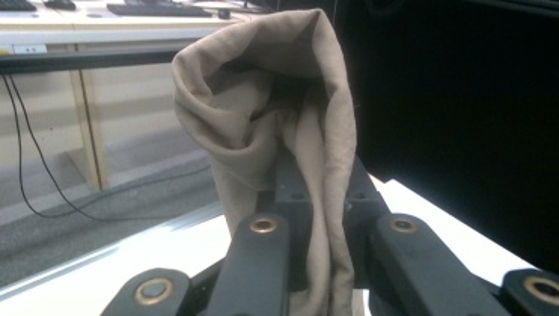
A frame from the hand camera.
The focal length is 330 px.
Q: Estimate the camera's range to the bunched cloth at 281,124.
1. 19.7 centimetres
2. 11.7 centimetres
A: 2. 11.7 centimetres
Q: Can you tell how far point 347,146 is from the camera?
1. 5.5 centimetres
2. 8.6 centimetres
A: 2. 8.6 centimetres
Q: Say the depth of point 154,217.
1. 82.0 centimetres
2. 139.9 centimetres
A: 2. 139.9 centimetres
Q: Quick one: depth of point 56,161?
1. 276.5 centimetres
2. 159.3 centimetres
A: 2. 159.3 centimetres
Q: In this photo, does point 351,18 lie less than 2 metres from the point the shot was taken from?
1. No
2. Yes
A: 2. Yes
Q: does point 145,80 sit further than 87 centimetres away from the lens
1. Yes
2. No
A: 1. Yes
